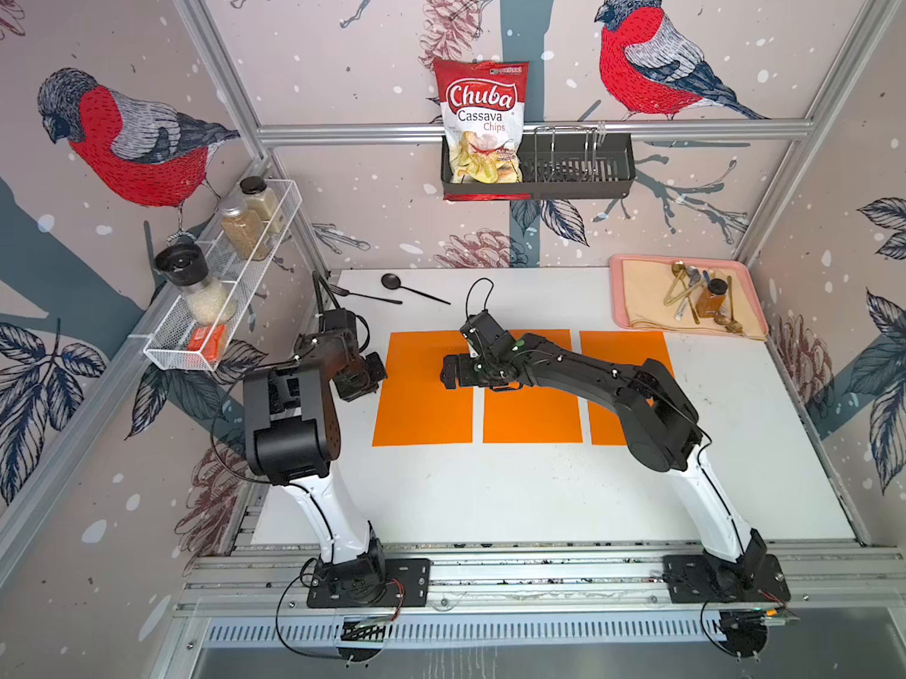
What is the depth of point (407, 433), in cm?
92.5
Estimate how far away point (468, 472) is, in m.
0.875
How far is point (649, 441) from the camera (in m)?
0.557
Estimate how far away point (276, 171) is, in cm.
100.6
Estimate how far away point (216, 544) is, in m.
0.827
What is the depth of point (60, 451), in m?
0.527
